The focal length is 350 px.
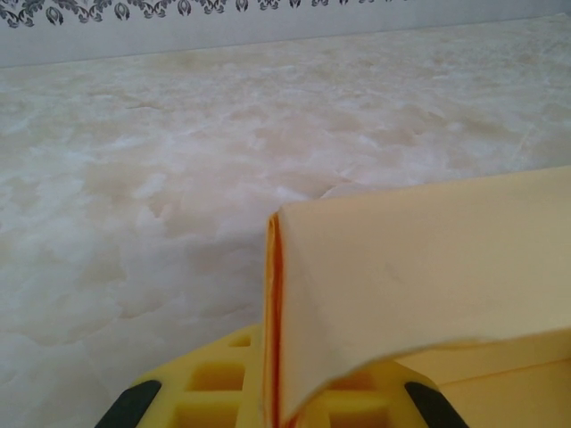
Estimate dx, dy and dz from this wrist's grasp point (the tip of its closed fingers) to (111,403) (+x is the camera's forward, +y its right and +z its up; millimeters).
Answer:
(41, -66, -38)

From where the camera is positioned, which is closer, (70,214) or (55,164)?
(70,214)

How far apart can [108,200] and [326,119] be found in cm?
17.3

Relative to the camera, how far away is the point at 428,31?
44.0 cm

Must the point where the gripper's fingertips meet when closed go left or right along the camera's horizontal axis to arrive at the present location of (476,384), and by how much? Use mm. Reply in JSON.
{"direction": "right", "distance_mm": 76}

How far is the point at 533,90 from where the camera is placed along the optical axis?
33.2cm

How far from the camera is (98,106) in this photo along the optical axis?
290 millimetres

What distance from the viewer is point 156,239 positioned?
0.19 m

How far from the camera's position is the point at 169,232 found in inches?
7.74

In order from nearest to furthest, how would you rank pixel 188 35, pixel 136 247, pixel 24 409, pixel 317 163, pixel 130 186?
1. pixel 24 409
2. pixel 136 247
3. pixel 130 186
4. pixel 317 163
5. pixel 188 35

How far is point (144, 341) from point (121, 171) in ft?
0.41

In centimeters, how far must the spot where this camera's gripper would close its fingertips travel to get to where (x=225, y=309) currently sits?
7.6

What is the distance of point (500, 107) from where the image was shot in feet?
1.01

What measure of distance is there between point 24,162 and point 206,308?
17.7 centimetres

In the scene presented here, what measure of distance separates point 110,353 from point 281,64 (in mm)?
308

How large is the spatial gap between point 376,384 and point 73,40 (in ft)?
1.34

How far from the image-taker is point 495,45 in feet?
1.35

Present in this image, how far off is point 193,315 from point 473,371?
0.12m

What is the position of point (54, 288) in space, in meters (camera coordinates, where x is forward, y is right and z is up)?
(0.170, -0.110, -0.035)

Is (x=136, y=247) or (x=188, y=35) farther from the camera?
(x=188, y=35)

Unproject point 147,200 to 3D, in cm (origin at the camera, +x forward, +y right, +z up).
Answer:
(21.4, -8.1, 1.0)

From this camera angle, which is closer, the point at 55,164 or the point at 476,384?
the point at 476,384

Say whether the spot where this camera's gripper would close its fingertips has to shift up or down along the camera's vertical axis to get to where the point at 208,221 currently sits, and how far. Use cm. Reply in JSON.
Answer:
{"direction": "up", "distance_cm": 3.2}

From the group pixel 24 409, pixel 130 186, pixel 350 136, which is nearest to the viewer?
pixel 24 409

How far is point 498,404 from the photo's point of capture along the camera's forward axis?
0.13 meters

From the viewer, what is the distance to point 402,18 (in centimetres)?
43.1

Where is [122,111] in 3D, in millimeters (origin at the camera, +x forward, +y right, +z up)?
(287, -129, 87)
